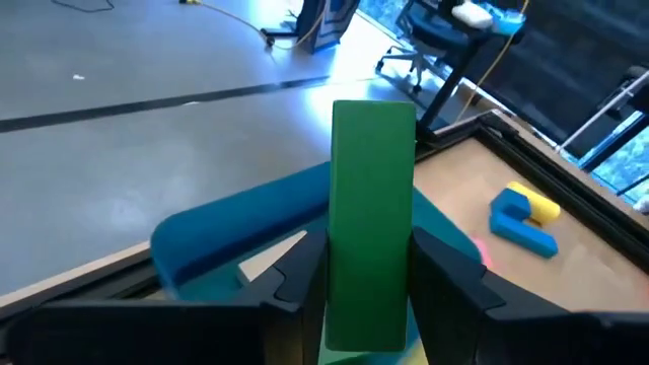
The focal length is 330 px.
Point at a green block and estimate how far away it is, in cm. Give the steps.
Location: (372, 138)
Edges: (330, 224), (411, 227)
Apparent span = √((411 − 330)² + (227 − 224)²) = 81 px
Actual span ≈ 2.4 cm
Depth = focal length × actual span / apparent span = 330 × 2.4 / 81 = 9.8 cm
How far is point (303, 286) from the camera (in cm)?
6.6
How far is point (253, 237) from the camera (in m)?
0.239
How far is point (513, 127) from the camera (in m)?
0.594
